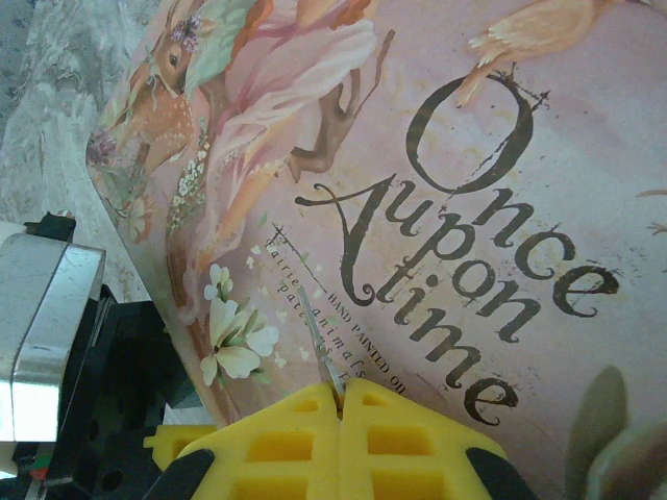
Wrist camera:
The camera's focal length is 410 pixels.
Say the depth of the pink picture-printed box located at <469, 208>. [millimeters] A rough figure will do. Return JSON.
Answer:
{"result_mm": 86}
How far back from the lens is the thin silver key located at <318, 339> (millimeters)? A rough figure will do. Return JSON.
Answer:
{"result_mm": 104}
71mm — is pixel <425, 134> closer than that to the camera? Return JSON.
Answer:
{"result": false}
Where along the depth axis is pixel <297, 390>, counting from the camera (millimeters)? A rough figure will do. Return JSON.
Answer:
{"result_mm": 107}
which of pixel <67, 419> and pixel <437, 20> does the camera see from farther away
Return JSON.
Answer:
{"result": "pixel <67, 419>"}
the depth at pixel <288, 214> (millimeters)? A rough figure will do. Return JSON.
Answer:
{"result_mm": 113}
